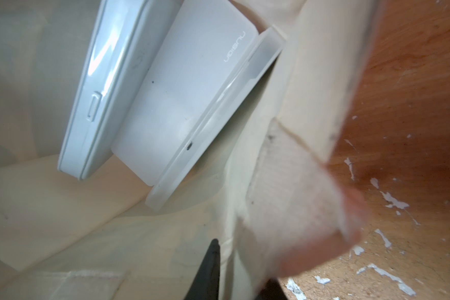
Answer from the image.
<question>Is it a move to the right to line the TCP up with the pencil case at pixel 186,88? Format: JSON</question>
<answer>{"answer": false}</answer>
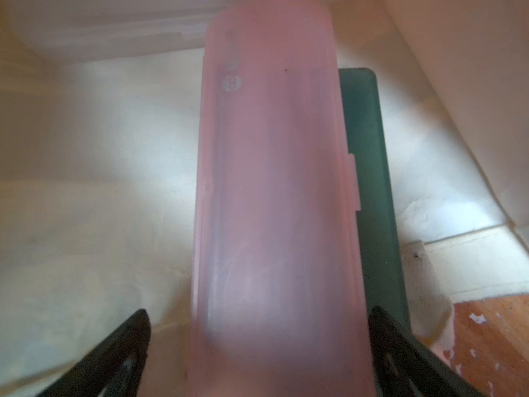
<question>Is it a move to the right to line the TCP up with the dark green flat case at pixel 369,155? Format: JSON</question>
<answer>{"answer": true}</answer>
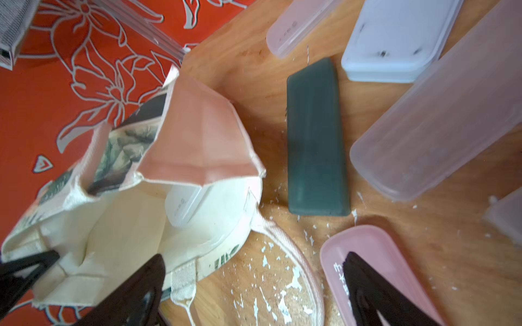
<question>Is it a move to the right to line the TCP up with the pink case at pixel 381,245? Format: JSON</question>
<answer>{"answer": true}</answer>
